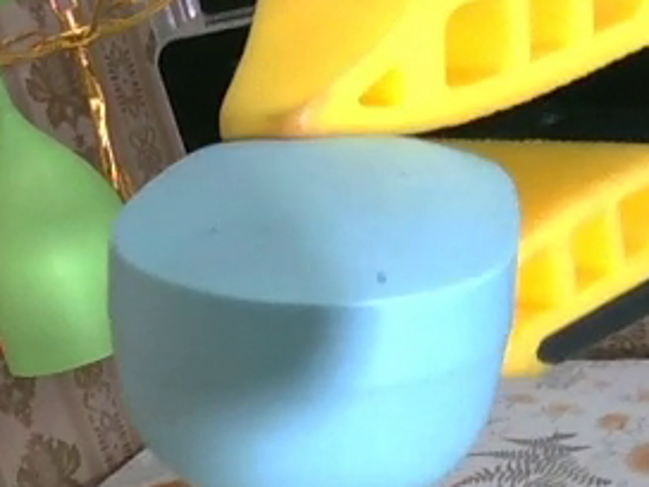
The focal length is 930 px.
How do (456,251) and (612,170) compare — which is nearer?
(456,251)

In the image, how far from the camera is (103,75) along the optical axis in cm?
77.3

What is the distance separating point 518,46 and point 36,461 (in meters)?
0.63

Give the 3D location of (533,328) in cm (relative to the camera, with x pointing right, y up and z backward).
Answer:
(3.0, -1.3, -13.7)

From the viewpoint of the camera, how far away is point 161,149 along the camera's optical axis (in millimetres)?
824

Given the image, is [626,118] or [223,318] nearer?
[223,318]

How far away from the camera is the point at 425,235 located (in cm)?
8.7

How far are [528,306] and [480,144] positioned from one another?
0.04 metres

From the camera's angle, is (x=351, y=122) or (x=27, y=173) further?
(x=27, y=173)

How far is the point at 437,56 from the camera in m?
0.12

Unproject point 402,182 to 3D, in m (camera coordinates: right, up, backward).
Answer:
(0.008, 0.006, -0.098)

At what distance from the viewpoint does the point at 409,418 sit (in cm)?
8.1

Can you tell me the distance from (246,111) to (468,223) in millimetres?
39

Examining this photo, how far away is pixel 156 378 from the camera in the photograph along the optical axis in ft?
0.28

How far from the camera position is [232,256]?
82 millimetres

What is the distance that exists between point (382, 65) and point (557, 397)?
57.8 cm

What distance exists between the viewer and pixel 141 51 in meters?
0.81

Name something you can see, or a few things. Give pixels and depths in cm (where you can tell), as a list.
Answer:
- green glass (39, 220)
- case (313, 328): 7.6 cm
